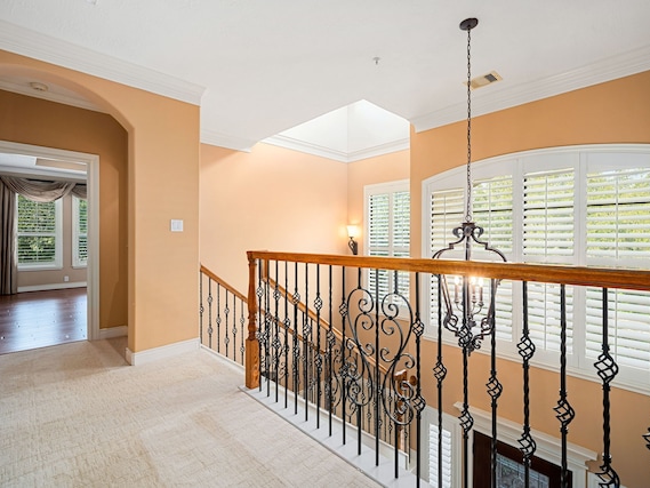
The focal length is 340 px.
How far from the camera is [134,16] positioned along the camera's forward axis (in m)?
2.33

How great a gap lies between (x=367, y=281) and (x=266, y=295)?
393 cm

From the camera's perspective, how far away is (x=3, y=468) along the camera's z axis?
1.70m

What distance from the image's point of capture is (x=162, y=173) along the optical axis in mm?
3155

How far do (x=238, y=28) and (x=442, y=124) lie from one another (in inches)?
101

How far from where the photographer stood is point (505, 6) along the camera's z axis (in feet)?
7.25

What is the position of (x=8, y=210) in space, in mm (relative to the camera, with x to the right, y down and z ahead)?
(-6691, -702, 7182)

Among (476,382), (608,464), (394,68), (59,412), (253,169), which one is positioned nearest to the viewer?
(608,464)

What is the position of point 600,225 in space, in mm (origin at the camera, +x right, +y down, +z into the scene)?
(2401, -160, 2899)

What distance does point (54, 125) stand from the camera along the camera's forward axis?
11.5ft

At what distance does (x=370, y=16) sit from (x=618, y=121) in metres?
2.32

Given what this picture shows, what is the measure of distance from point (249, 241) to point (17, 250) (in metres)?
6.10

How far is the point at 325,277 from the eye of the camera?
6.07 m

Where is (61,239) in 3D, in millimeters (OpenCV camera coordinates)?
(-6353, -112, 8163)

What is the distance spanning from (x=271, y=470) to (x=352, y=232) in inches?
189

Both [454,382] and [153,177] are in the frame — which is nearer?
[153,177]

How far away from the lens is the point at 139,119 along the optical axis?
3.02 m

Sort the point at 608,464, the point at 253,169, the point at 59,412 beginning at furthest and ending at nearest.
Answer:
1. the point at 253,169
2. the point at 59,412
3. the point at 608,464

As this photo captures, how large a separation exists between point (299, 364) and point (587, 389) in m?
3.72

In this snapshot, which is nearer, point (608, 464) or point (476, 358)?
point (608, 464)

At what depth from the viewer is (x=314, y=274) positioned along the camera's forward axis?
5.78 m

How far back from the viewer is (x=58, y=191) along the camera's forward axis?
7.75 m

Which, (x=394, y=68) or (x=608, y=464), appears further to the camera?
(x=394, y=68)
